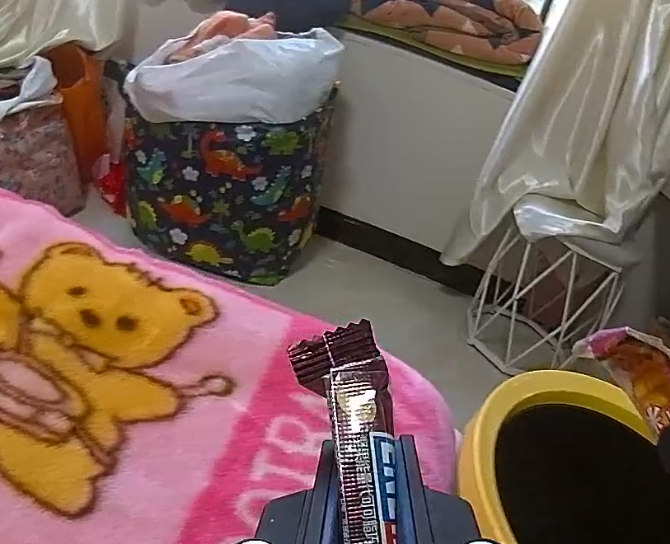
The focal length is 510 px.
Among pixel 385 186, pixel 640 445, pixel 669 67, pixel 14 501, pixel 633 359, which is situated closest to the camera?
pixel 633 359

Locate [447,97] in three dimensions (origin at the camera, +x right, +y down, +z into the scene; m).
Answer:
(0.305, -0.495, 1.344)

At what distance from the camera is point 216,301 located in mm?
374

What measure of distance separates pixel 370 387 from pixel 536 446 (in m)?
0.341

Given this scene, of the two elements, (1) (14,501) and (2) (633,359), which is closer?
(2) (633,359)

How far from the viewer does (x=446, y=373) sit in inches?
48.03

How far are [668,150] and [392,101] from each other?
2.527 feet

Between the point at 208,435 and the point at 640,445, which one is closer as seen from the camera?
the point at 208,435

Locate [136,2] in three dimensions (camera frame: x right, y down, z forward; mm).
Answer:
(-672, -930, 1458)

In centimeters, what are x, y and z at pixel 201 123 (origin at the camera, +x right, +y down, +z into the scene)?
(-28.9, -32.7, 104.8)

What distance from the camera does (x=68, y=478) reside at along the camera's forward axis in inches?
8.62

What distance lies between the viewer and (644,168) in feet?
3.423

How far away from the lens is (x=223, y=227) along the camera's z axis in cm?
119.4

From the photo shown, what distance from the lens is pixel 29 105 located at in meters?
1.096

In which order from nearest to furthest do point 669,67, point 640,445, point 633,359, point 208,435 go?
point 633,359 < point 208,435 < point 640,445 < point 669,67

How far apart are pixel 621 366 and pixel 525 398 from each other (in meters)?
0.216

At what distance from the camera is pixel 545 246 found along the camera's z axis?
1.218 meters

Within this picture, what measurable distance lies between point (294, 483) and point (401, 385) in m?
0.135

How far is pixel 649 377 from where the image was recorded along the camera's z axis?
145 mm

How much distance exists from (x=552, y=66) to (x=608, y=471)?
103.8 centimetres

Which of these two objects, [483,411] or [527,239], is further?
[527,239]

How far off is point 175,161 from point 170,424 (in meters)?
0.953

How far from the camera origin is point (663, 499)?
0.348m
